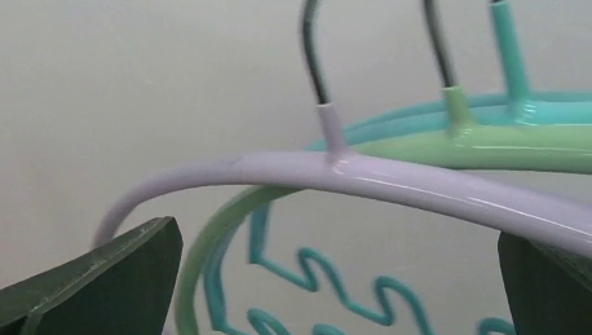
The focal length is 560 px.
At what distance from the camera does the spot at pixel (83, 97) appear? -> About 49.5 cm.
Work out how far the spot at pixel (559, 325) is from the camera's viewpoint. -> About 10.5 cm.
Between the spot at pixel (463, 311) and the spot at pixel (559, 325), how far is it? -> About 44.3 cm.
How far does the spot at pixel (469, 35) lie from the point of view of this shot? -> About 41.6 cm.
